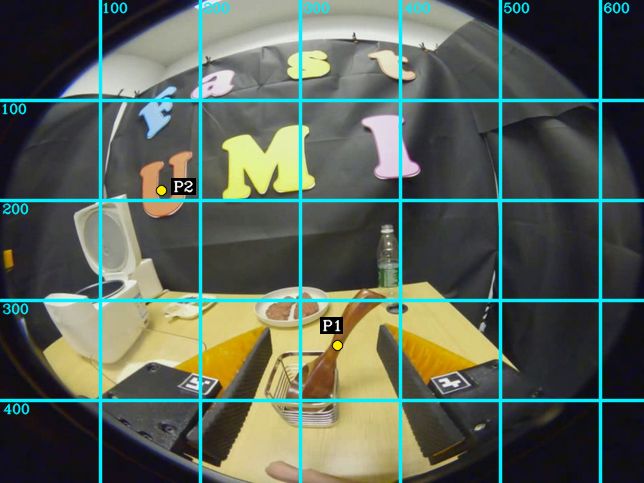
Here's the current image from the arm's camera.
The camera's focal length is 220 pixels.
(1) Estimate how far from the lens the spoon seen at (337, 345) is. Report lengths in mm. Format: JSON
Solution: {"estimate_mm": 226}
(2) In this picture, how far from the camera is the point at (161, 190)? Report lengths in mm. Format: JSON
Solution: {"estimate_mm": 755}
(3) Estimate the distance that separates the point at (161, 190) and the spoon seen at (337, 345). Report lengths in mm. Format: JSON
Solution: {"estimate_mm": 997}
